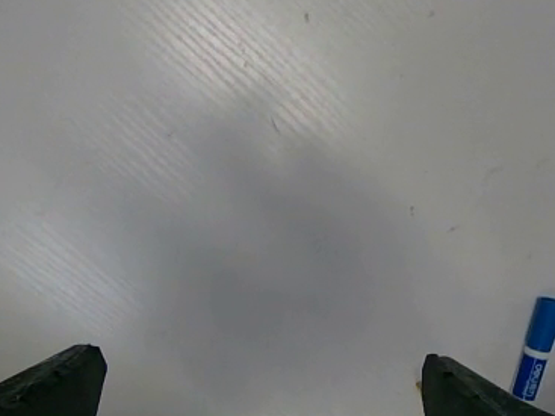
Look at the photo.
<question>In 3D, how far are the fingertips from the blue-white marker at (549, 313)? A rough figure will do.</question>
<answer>Approx. 10 inches</answer>
